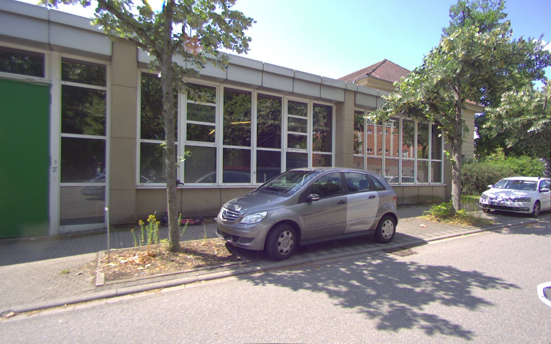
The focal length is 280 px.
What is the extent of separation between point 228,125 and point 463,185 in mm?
19748

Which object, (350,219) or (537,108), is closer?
(350,219)

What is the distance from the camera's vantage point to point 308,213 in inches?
202

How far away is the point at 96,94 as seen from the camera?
1085cm

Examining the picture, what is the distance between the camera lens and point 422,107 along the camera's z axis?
10.1 m

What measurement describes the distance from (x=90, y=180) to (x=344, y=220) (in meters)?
6.77

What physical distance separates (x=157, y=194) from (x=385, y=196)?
591cm

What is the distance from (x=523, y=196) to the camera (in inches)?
422

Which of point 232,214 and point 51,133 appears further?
point 51,133

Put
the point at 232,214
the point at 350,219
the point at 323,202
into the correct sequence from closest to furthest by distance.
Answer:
the point at 232,214 → the point at 323,202 → the point at 350,219

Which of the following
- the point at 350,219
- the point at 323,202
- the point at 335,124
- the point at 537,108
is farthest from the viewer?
the point at 537,108

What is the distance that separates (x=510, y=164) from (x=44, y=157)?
2727 cm

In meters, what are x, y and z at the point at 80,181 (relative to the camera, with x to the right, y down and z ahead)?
(-4.89, 0.18, 7.01)

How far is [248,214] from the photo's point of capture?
16.2 ft

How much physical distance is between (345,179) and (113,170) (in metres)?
5.96

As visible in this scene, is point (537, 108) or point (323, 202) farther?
point (537, 108)

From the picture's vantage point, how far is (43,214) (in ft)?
21.7

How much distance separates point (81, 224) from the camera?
277 inches

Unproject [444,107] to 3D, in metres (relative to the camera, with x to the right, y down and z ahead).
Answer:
(6.14, -2.33, 10.36)

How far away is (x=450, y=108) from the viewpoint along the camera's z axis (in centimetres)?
993

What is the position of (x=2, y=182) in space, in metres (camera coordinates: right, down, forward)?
(-6.11, 0.18, 6.27)

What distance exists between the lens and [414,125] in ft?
45.6

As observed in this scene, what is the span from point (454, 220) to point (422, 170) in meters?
7.97
